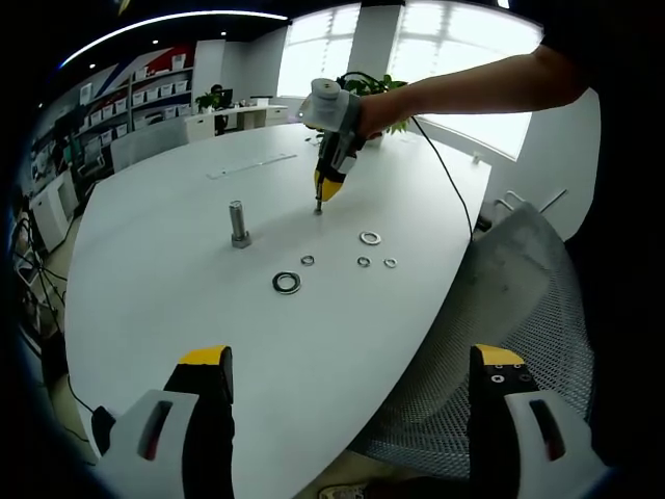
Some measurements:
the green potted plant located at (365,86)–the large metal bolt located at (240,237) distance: 894 millimeters
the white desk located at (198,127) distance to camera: 1831 millimeters
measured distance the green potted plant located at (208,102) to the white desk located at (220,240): 3161 millimeters
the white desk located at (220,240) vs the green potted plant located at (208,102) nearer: the white desk
